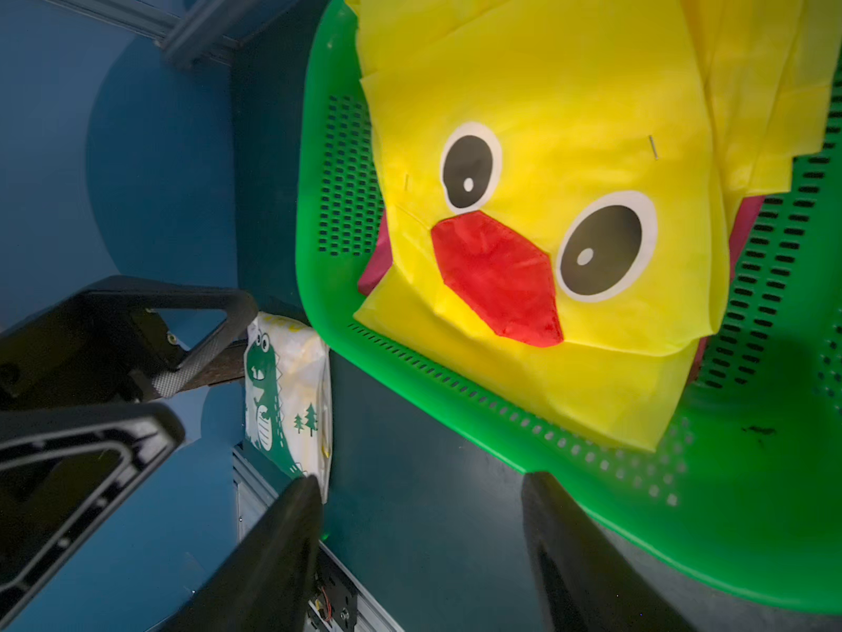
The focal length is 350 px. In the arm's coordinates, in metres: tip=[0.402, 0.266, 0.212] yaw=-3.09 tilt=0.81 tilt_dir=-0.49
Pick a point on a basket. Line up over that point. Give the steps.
Basket: pixel (772, 499)
Going straight down, the gripper lands at: (581, 388)
Offset right in the picture ~ 0.077 m
Offset up in the picture ~ -0.027 m
Picture right, in the arm's axes = (cos(yaw), sin(yaw)) = (cos(-3.09), sin(-3.09)) = (-0.999, -0.052)
Picture up, in the arm's axes = (-sin(yaw), cos(yaw)) = (0.052, -0.999)
Move = offset right * picture right + offset up * picture up = 0.077 * (-0.999, -0.052) + (-0.027) * (0.052, -0.999) = (-0.078, 0.023) m
Target = tip + move = (0.402, 0.266) + (-0.078, 0.023) = (0.324, 0.289) m
Distance to move = sqrt((-0.078)**2 + 0.023**2) = 0.081 m
Lined up before the move (within 0.02 m)? 0.081 >= 0.02, so no
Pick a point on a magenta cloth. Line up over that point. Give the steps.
Magenta cloth: pixel (379, 264)
Going straight down, the gripper lands at: (581, 388)
Offset right in the picture ~ -0.191 m
Offset up in the picture ~ 0.068 m
Picture right, in the arm's axes = (cos(yaw), sin(yaw)) = (cos(-3.09), sin(-3.09)) = (-0.999, -0.052)
Picture up, in the arm's axes = (-sin(yaw), cos(yaw)) = (0.052, -0.999)
Move = offset right * picture right + offset up * picture up = -0.191 * (-0.999, -0.052) + 0.068 * (0.052, -0.999) = (0.194, -0.058) m
Target = tip + move = (0.402, 0.266) + (0.194, -0.058) = (0.596, 0.208) m
Distance to move = sqrt(0.194**2 + (-0.058)**2) = 0.202 m
Lined up before the move (within 0.02 m)? 0.202 >= 0.02, so no
